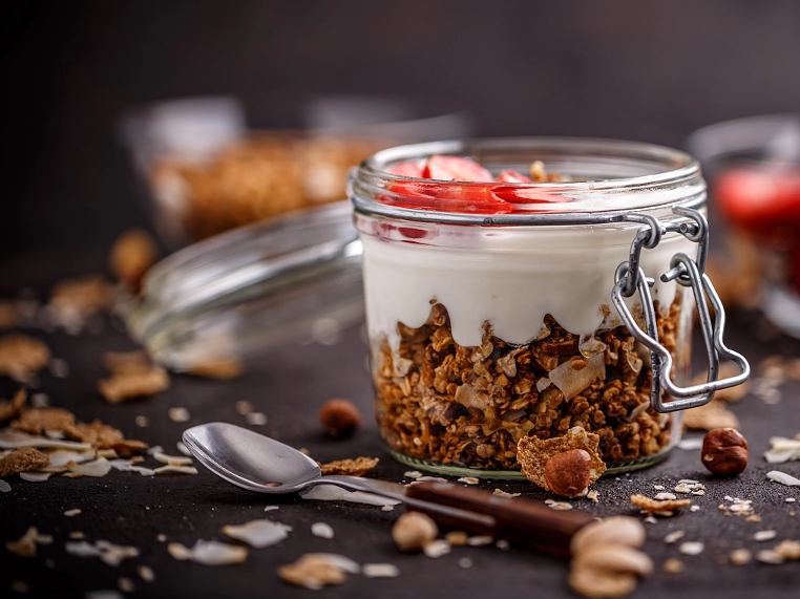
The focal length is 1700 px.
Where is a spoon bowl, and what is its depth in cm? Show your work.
Position in the image: (251, 458)
Endpoints: (183, 435), (316, 478)
Size in pixels = √((316 - 183)² + (478 - 435)²) = 140 px
Actual size ≈ 3.8 cm
Distance = focal length × actual size / size in pixels = 1700 × 3.8 / 140 = 46.1 cm
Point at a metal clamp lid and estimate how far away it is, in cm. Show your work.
Position in the image: (702, 299)
Endpoints: (651, 215), (696, 405)
Size in pixels = √((696 - 651)² + (405 - 215)²) = 195 px
Actual size ≈ 5.1 cm
Distance = focal length × actual size / size in pixels = 1700 × 5.1 / 195 = 44.5 cm
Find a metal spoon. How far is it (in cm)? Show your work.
Position in the image: (428, 497)
Endpoints: (183, 443), (573, 533)
Size in pixels = √((573 - 183)² + (533 - 443)²) = 400 px
Actual size ≈ 10.2 cm
Distance = focal length × actual size / size in pixels = 1700 × 10.2 / 400 = 43.4 cm
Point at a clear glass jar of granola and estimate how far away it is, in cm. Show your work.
Position in the image: (533, 296)
Endpoints: (365, 293), (717, 302)
Size in pixels = √((717 - 365)² + (302 - 293)²) = 352 px
Actual size ≈ 9.4 cm
Distance = focal length × actual size / size in pixels = 1700 × 9.4 / 352 = 45.4 cm
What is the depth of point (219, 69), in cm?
81.0
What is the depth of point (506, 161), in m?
0.521
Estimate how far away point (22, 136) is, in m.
0.815
